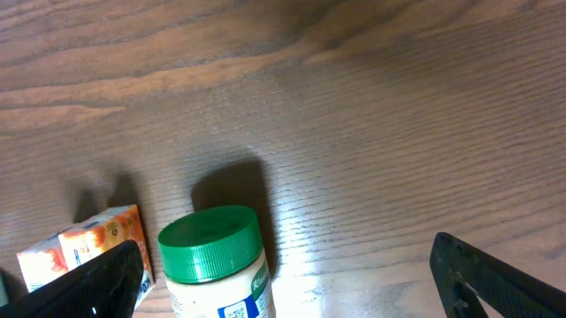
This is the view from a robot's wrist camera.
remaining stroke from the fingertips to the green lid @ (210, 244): 5 centimeters.
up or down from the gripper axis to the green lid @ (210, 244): Down.
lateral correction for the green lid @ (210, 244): Left.
